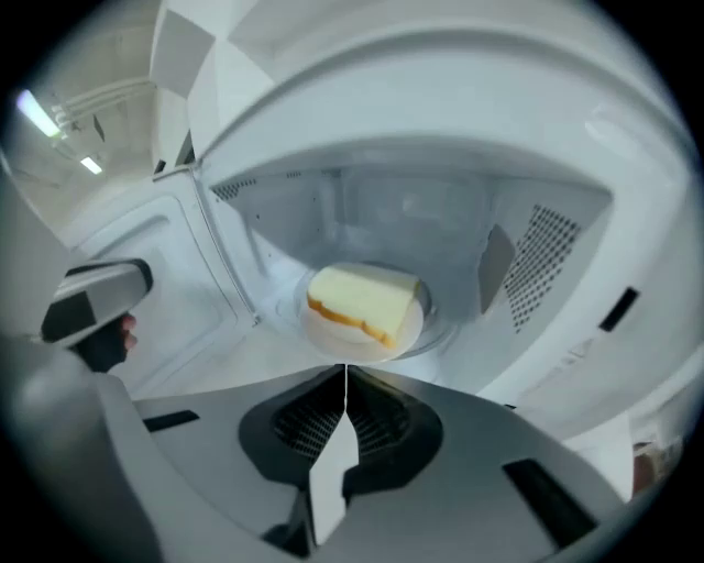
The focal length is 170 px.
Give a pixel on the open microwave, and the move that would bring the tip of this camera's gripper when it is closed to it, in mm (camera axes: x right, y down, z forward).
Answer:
[385,214], offset (73, -187, 208)

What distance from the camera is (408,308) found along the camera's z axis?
178mm

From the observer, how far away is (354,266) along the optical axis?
0.23m

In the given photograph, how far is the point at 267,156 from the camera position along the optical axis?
7.3cm

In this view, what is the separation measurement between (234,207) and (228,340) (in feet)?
0.66

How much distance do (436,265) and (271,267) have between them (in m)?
0.30

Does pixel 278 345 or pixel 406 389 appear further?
pixel 278 345

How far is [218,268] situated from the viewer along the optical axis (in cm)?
18.3

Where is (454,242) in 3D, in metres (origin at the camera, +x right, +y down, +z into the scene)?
(0.186, -0.071, 0.269)

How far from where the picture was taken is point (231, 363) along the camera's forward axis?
213mm

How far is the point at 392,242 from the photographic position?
334 millimetres

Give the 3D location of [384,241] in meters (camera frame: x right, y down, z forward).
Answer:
(0.068, -0.086, 0.343)

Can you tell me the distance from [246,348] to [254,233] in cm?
18.1

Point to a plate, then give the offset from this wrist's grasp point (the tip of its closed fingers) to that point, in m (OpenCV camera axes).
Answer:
(336, 340), offset (-0.013, 0.018, 0.088)

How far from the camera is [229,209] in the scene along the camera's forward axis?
164mm

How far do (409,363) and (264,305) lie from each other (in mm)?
232

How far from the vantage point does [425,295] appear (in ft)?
0.80

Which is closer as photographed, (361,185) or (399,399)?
(399,399)
